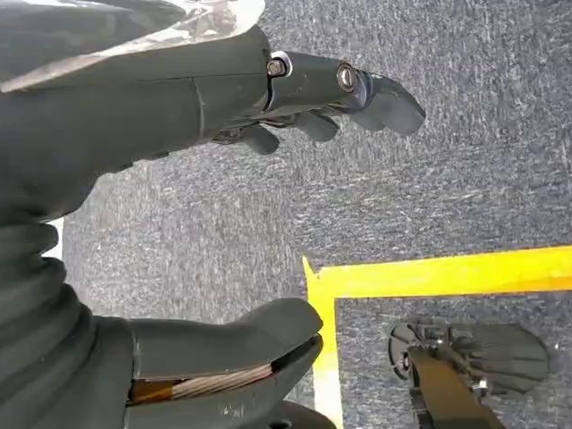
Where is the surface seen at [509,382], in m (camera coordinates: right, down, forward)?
(0.307, 0.232, 0.493)

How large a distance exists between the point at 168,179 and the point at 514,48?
872 millimetres

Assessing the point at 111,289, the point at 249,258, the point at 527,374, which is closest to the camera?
the point at 527,374

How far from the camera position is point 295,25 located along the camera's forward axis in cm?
82.3

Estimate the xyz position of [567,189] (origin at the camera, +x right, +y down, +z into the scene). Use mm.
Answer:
(383, -34, 483)

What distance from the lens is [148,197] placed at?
1143 mm

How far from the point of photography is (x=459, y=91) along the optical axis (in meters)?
0.587

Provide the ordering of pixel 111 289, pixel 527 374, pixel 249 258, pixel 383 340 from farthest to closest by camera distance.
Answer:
pixel 111 289, pixel 249 258, pixel 383 340, pixel 527 374

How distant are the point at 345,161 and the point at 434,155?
0.569ft

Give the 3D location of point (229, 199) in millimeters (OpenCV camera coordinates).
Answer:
(-132, -35, 925)

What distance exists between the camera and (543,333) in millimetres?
488

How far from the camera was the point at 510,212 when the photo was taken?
1.732ft

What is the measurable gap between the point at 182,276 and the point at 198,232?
5.02 inches

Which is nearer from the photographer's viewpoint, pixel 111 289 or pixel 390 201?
pixel 390 201

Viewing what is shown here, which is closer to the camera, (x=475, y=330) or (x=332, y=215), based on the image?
(x=475, y=330)

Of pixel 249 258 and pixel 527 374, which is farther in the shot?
pixel 249 258

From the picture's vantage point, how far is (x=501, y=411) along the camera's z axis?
509 millimetres

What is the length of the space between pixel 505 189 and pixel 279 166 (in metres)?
0.452

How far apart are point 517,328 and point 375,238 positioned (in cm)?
26.1

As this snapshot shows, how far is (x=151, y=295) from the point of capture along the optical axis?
3.623 feet

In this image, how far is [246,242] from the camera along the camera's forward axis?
2.884ft

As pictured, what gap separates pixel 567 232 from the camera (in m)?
0.480

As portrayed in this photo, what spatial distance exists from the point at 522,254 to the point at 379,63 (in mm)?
408
